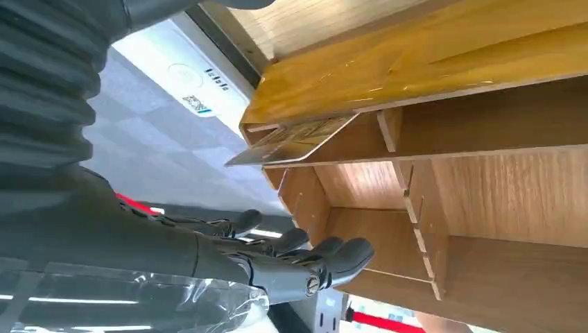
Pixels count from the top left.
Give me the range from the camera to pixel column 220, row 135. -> 219.1 centimetres
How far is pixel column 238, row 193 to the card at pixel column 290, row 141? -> 323.2 centimetres
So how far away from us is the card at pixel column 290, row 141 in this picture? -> 14.9 centimetres
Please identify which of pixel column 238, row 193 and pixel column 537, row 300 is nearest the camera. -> Pixel column 537, row 300
